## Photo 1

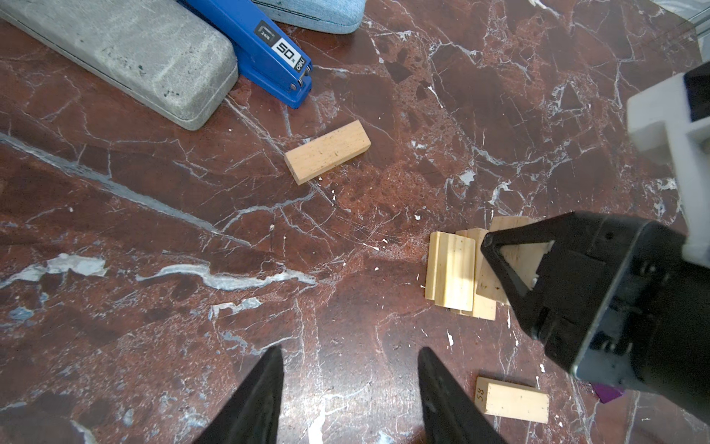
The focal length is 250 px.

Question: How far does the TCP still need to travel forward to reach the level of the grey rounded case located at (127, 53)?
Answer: 5.3 inches

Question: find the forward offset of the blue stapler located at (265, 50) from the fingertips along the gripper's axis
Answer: 6.4 inches

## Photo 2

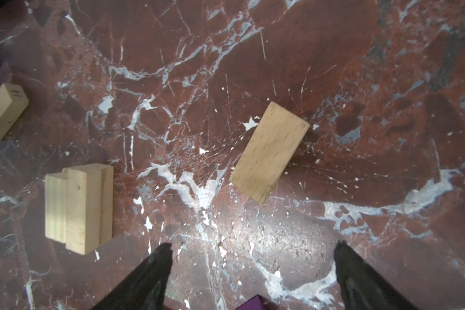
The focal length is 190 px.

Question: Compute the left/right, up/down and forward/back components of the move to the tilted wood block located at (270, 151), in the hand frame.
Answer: Right 0.6 inches, up 1.0 inches, forward 2.0 inches

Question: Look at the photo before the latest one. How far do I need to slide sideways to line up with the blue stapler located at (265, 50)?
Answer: Left 2.5 inches

